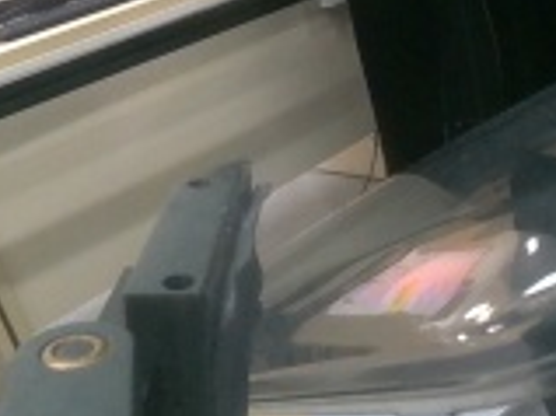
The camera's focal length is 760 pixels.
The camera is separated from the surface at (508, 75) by 1.4 meters.
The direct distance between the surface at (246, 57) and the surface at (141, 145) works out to 0.3 meters.
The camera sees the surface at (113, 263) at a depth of 1.5 meters.
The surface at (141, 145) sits 1.5 meters from the camera.
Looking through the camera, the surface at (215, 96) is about 1.6 meters away.
